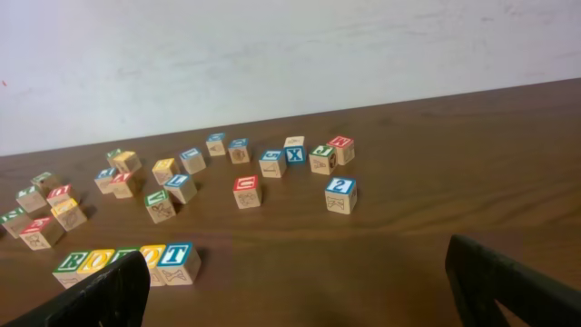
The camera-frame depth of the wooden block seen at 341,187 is 0.342 m.
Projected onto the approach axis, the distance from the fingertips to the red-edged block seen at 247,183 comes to 0.267 m.
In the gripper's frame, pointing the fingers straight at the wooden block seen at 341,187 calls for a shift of 0.061 m right and 0.098 m down.
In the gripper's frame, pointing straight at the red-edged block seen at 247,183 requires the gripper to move down.
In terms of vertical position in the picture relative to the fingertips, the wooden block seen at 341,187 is further up.
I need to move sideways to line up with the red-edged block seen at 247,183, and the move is 0.054 m left.
